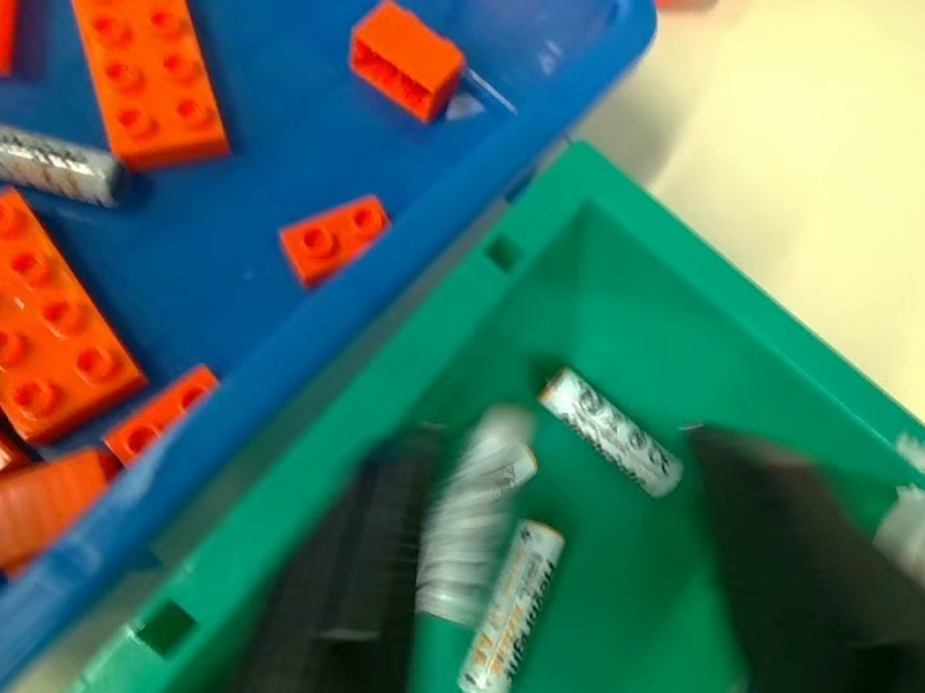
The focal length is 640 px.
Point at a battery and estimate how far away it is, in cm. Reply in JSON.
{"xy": [494, 659], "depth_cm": 17.3}
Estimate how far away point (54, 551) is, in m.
0.108
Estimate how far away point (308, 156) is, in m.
0.201
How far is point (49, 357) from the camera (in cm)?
16.4
